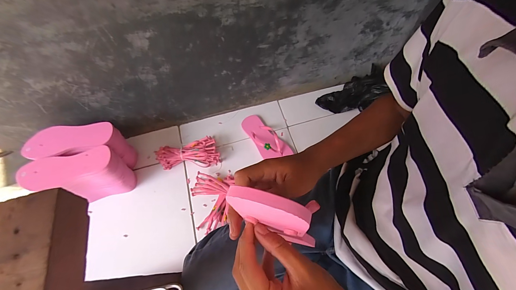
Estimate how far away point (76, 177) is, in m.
0.660
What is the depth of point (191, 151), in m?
0.768
